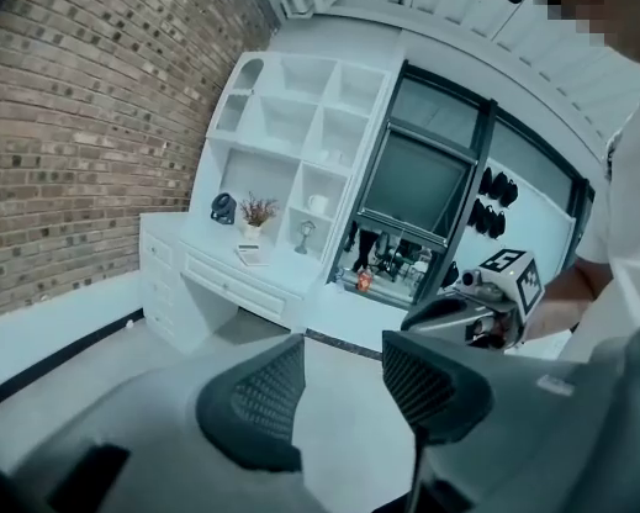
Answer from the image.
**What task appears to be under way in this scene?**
Unclear; possibly demonstrating with hand-held grippers.

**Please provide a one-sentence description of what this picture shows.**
A wide-angle view past two dark gripper fingers shows a white desk with built-in shelves beside a brick wall, a dark-framed window, and a person at the right with a marker-covered device near one hand.

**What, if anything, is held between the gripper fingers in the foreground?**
Nothing; the fingers are open.

**Please report how much more distance separates the camera from the spot at (x=201, y=149) than from the spot at (x=416, y=361).**
My estimate is 104.2 cm.

**Camera-to-spot at (x=444, y=165) range?**
It's 129.6 cm away.

**Guess how far the point at (x=250, y=253) is from the lens.**
78.8 cm.

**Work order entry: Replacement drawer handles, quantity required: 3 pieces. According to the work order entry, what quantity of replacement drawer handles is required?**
The required quantity is 3 pieces.

